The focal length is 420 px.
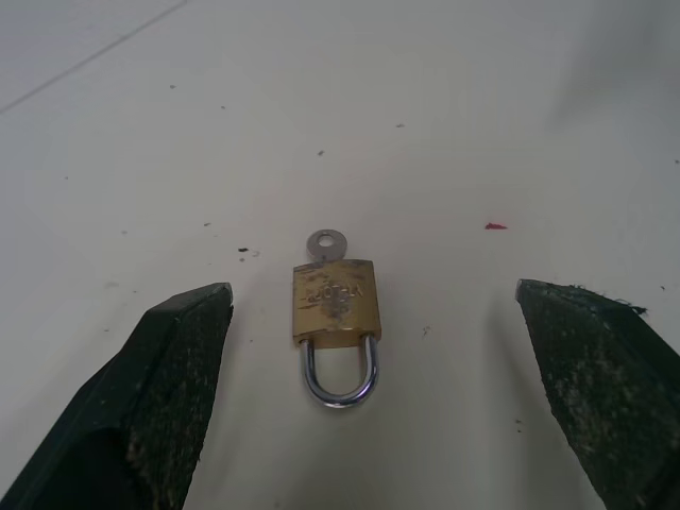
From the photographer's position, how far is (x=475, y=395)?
0.103 metres

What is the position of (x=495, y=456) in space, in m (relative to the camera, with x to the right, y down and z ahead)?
(0.036, 0.046, 0.095)

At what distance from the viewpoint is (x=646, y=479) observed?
6.1 centimetres

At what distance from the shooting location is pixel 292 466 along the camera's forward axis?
9.5 cm

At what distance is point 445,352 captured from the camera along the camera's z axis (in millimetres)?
110

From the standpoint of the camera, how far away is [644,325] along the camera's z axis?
0.069m

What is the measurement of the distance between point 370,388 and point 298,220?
0.192 ft

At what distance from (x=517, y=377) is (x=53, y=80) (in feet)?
0.760

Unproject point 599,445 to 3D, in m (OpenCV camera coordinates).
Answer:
(0.044, 0.032, 0.070)

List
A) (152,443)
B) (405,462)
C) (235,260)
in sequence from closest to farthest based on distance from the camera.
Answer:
1. (152,443)
2. (405,462)
3. (235,260)

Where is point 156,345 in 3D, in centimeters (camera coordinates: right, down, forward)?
(-2.9, 1.4, 6.7)

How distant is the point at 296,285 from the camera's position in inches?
4.45

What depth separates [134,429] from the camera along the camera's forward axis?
0.192ft

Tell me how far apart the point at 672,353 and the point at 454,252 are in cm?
6.7

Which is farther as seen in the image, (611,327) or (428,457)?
(428,457)

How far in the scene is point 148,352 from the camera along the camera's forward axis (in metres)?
0.066

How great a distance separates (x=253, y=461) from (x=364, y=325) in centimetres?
4.1

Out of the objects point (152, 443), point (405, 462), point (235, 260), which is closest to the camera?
point (152, 443)

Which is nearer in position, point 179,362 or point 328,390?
point 179,362

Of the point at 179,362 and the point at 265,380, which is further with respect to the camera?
the point at 265,380

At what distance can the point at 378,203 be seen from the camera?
5.40 inches

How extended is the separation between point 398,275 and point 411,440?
4.5cm
